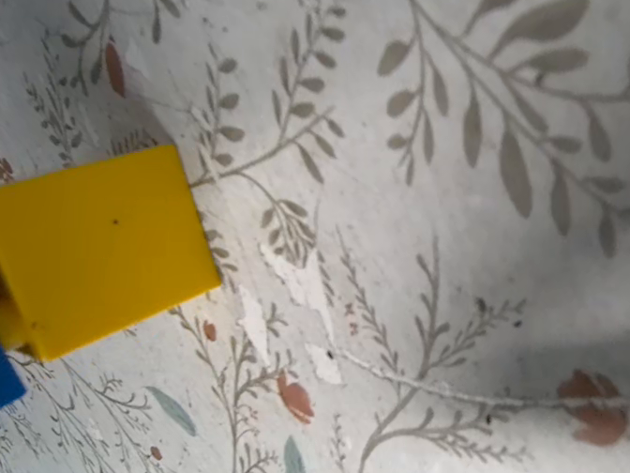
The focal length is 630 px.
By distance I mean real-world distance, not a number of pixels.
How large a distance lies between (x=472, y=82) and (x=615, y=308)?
1.37 inches

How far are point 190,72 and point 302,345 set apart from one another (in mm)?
56

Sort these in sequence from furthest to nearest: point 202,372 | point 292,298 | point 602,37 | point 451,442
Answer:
1. point 202,372
2. point 292,298
3. point 451,442
4. point 602,37

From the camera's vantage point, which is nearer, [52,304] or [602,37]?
[602,37]

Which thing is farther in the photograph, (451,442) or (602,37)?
(451,442)

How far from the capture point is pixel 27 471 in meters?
0.42

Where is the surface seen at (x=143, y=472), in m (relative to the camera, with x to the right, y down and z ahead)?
(-0.060, 0.084, 0.258)

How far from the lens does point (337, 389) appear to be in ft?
0.45

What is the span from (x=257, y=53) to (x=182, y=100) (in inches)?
1.20

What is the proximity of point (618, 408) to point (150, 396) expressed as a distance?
0.17 metres

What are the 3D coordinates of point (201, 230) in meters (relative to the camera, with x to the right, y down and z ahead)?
(-0.023, -0.001, 0.158)

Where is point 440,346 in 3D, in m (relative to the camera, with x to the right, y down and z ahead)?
(0.022, 0.018, 0.108)

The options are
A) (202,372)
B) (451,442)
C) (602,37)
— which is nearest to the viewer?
(602,37)

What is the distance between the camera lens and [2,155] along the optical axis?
24.4 cm

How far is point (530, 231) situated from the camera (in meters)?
0.09

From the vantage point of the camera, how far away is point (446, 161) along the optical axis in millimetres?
94

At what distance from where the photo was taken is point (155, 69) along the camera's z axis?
151 millimetres

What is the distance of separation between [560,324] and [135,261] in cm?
9.8

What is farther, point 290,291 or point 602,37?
point 290,291

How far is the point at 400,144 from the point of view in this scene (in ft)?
0.33

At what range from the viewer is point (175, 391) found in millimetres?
206

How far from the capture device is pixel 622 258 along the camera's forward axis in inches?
2.94

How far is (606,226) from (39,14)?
0.16 meters
